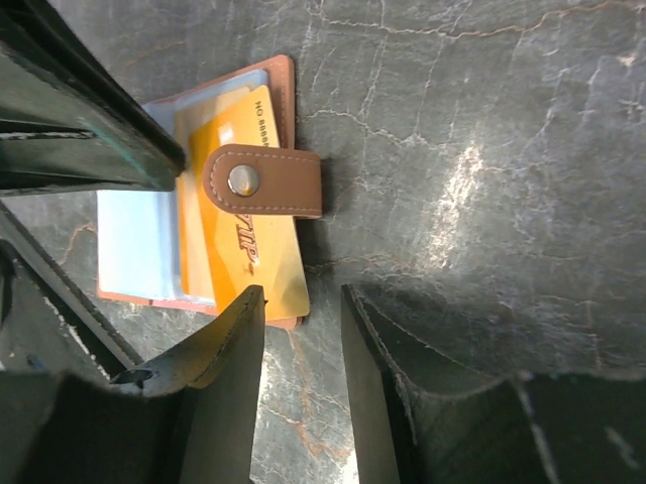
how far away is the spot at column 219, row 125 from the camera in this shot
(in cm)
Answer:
Approximately 17.8 cm.
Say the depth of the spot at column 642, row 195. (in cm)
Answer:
It's 10.2 cm away.
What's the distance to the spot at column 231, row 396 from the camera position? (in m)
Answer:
The camera is 0.080 m from the spot at column 231, row 396.
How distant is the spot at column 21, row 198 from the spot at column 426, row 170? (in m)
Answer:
I'd say 0.362 m.
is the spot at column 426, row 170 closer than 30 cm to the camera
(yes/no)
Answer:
yes
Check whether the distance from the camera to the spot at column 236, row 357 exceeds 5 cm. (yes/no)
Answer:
yes
